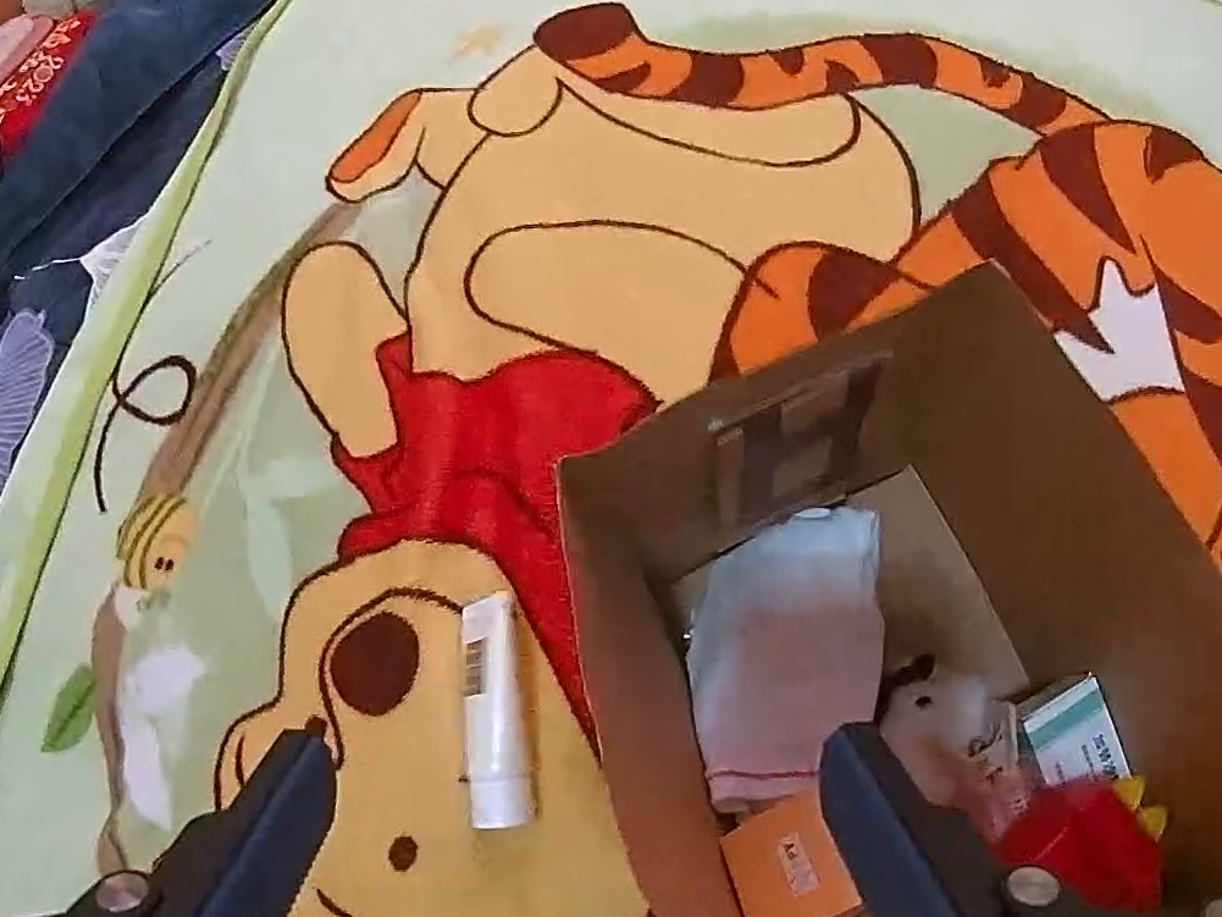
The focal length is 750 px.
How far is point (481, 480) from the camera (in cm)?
38.4
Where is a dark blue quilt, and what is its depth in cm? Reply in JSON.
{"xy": [26, 304], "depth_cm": 58.6}
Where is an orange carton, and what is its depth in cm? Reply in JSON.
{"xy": [801, 890], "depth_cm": 20.4}
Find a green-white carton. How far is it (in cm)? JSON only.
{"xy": [1082, 725], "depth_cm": 22.6}
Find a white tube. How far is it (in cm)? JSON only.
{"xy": [496, 713], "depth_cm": 33.3}
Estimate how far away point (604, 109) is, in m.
0.455
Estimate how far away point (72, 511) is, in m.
0.461
